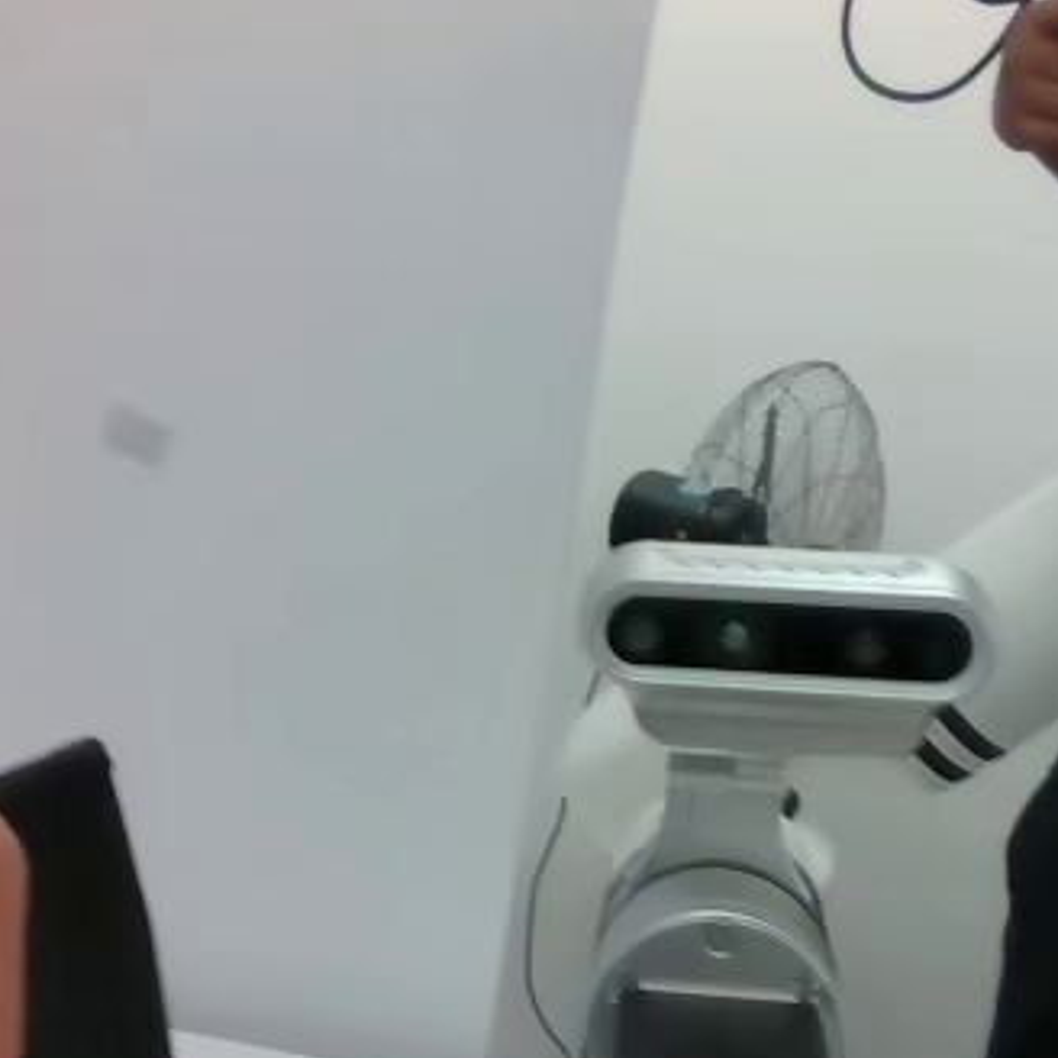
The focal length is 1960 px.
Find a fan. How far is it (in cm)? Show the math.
Position in the image: (791, 443)
Edges: (734, 404), (882, 512)
Span in pixels = sqrt((882 - 734)^2 + (512 - 404)^2) = 183 px
Physical span: about 23.7 cm
Distance from the camera = focal length * physical span / span in pixels = 1960 * 23.7 / 183 = 253.8 cm
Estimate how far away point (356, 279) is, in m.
0.86
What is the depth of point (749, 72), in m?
2.51
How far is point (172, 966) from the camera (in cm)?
89.3
